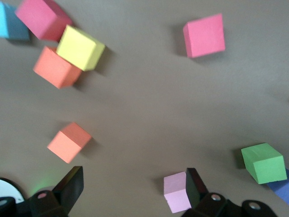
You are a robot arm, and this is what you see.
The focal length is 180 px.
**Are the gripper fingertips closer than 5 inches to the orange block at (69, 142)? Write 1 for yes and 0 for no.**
0

